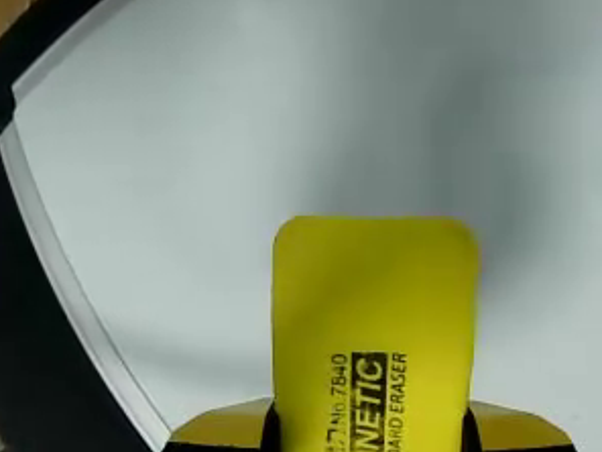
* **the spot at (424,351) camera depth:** 9.5 cm.
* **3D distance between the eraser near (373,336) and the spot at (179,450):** 5.0 cm.
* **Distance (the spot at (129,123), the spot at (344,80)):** 10.3 cm.
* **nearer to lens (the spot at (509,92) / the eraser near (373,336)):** The eraser near (373,336).
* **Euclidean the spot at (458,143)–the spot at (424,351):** 10.2 cm.
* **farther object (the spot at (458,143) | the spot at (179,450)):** The spot at (458,143).
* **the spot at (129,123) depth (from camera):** 19.0 cm.
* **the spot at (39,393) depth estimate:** 19.9 cm.
